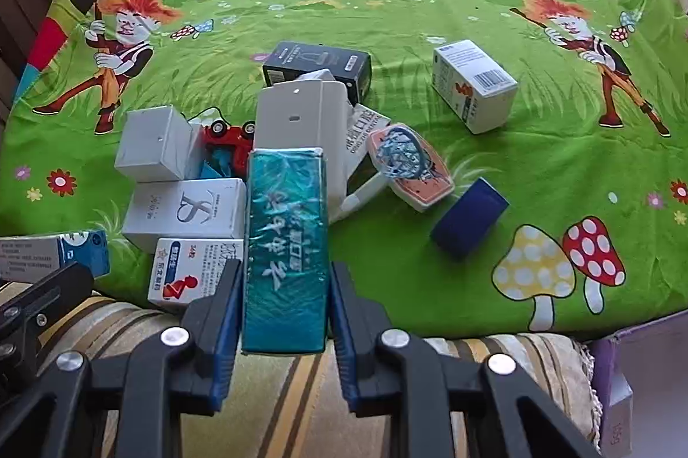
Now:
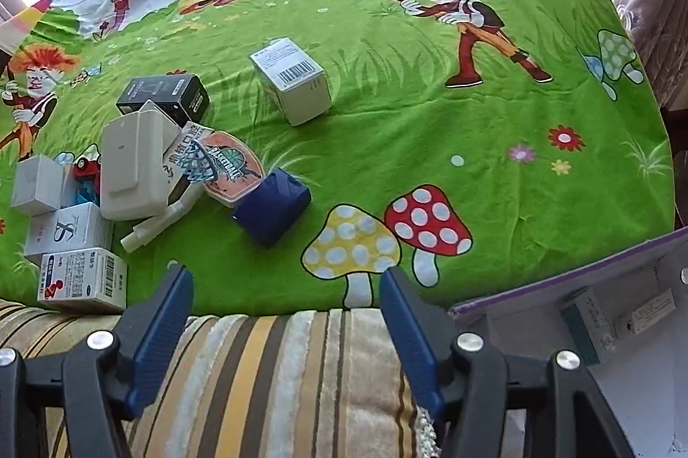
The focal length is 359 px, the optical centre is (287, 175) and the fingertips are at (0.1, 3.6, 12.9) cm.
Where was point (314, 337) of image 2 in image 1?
[536, 366]
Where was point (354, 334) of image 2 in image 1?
[561, 362]
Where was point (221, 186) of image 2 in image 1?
[413, 185]
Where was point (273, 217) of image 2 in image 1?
[480, 229]
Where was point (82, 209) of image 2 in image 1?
[226, 186]
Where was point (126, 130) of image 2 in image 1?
[303, 99]
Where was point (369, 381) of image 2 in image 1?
[580, 408]
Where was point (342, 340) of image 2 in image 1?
[556, 368]
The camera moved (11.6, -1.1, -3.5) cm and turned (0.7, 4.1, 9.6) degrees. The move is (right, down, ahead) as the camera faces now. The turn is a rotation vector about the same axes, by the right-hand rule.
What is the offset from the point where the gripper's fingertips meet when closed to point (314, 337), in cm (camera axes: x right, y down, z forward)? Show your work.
In image 1: (536, 366)
Lens distortion: too large to triangulate
Estimated depth ≈ 17.7 cm
Right of the camera ≈ 1.5 cm
Down from the camera ≈ 8.7 cm
Offset = (right, down, depth) - fingertips = (1.5, 8.7, 17.7) - (0.1, 3.6, 12.9) = (1.4, 5.1, 4.8) cm
If I closed now, would that point be between the fingertips? no
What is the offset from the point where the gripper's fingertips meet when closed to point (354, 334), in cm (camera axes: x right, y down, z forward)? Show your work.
In image 1: (561, 362)
Lens distortion: too large to triangulate
Estimated depth ≈ 17.9 cm
Right of the camera ≈ 3.7 cm
Down from the camera ≈ 8.6 cm
Offset = (right, down, depth) - fingertips = (3.7, 8.6, 17.9) - (0.1, 3.6, 12.9) = (3.6, 5.0, 5.0) cm
If I closed now, would that point be between the fingertips? no
